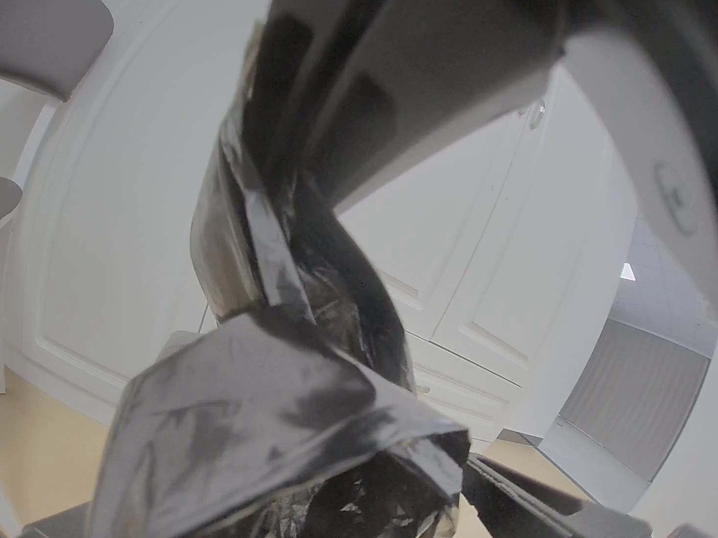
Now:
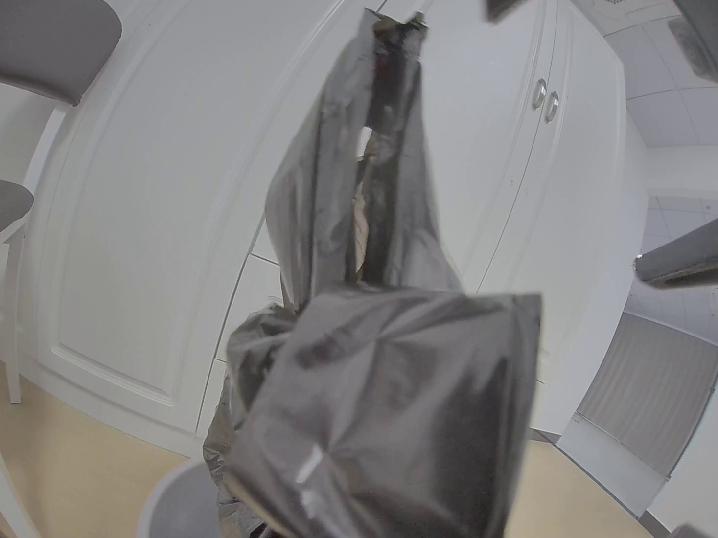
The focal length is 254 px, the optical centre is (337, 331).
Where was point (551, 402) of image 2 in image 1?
[531, 405]
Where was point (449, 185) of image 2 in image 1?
[428, 188]
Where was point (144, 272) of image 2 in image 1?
[126, 267]
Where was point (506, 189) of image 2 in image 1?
[486, 194]
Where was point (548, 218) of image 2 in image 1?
[529, 224]
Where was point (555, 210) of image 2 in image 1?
[536, 216]
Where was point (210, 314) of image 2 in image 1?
[188, 309]
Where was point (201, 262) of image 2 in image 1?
[181, 259]
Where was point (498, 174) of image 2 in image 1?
[479, 179]
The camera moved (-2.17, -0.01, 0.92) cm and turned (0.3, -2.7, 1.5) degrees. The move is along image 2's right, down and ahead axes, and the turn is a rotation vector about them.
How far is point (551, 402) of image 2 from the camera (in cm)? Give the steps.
Match in image 1: (531, 405)
Lens distortion: too large to triangulate
Depth by eye: about 144.1 cm
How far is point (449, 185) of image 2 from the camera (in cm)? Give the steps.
Match in image 1: (428, 188)
Lens distortion: too large to triangulate
Depth by eye: about 37.7 cm
